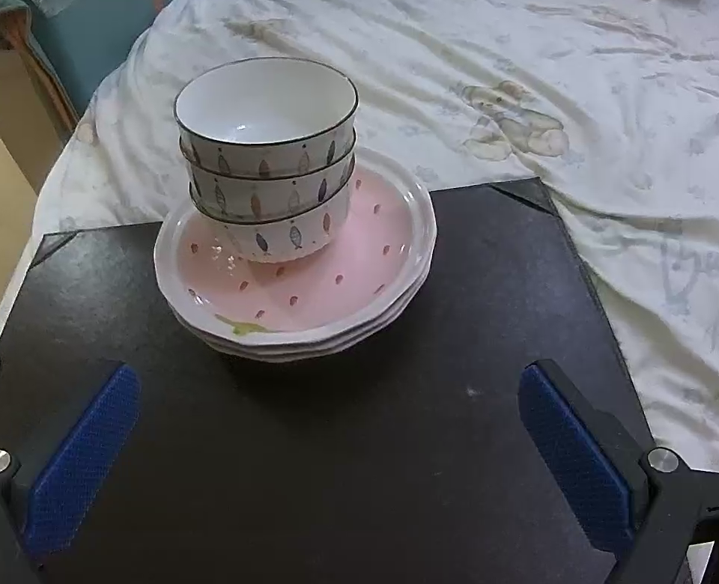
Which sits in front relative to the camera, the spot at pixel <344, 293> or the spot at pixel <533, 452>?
the spot at pixel <533, 452>
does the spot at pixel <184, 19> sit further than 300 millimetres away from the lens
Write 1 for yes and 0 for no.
1
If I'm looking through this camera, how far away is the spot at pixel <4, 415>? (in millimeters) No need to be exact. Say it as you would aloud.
two hundred seventy-two millimetres
